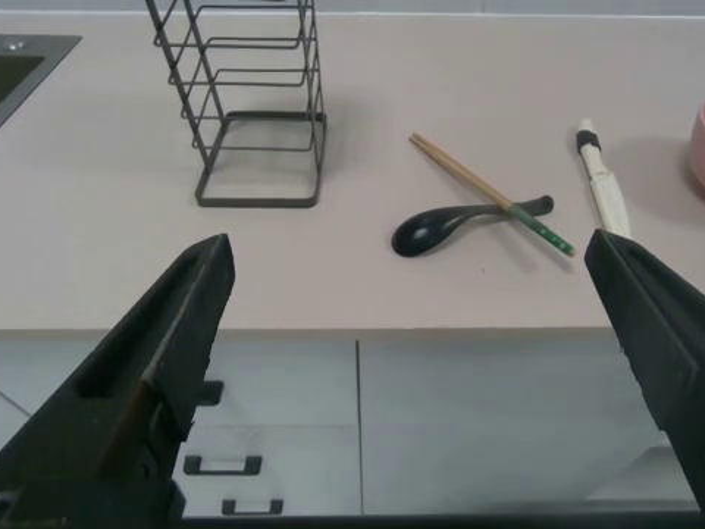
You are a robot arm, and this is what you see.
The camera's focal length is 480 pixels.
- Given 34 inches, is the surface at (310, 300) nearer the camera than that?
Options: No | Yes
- Yes
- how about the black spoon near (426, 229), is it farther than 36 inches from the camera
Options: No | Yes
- No
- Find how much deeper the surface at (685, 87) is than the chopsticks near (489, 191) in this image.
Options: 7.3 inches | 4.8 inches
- 7.3 inches
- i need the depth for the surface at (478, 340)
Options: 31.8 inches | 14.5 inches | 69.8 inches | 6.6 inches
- 14.5 inches
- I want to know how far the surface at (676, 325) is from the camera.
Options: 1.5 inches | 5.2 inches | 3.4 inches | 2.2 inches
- 3.4 inches
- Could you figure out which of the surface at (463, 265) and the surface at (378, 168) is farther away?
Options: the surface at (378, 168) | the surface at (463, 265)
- the surface at (378, 168)
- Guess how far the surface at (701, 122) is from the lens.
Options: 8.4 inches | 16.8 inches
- 16.8 inches
